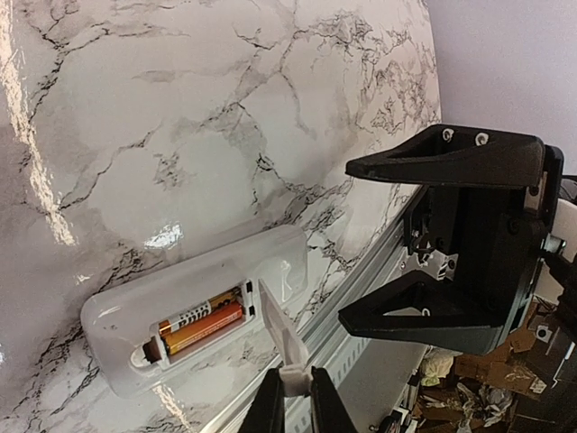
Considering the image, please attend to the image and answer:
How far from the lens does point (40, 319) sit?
8.4cm

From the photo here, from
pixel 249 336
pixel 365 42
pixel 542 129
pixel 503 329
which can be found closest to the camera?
pixel 503 329

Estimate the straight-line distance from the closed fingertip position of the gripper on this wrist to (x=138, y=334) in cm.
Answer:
6.1

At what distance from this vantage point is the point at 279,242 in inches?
6.37

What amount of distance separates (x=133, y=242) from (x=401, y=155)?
0.382 feet

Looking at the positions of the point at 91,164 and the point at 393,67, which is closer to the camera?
the point at 91,164

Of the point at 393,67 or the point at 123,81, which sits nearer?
the point at 123,81

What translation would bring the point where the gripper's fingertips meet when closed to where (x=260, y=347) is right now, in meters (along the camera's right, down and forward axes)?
(-0.024, 0.029, 0.096)

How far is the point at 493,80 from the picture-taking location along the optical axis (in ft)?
1.468

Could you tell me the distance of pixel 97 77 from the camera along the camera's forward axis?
91mm

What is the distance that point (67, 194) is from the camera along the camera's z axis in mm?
90

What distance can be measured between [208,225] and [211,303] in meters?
0.039

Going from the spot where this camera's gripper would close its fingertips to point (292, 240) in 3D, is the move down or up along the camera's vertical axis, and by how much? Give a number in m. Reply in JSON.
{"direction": "up", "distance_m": 0.043}

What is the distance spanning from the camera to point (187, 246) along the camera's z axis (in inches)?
5.40

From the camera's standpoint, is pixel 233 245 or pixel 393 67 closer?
pixel 233 245

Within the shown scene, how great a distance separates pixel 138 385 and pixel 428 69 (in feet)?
1.761

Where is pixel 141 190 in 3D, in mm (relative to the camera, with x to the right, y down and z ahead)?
(-63, -13, 115)

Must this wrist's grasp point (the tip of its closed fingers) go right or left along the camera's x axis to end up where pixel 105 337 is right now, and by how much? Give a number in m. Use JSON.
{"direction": "left", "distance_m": 0.070}

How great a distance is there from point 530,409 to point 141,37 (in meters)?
3.951

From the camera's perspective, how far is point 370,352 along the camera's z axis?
1.170ft

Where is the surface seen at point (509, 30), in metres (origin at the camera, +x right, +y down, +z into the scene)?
(0.393, -0.351, 0.381)

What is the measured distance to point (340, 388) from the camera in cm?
30.3

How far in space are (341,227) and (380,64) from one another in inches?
6.83

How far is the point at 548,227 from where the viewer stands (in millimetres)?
114

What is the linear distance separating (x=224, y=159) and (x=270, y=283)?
0.068 meters

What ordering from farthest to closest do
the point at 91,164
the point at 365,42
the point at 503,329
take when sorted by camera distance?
the point at 365,42
the point at 503,329
the point at 91,164

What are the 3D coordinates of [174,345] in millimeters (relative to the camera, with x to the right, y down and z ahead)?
(-50, 51, 113)
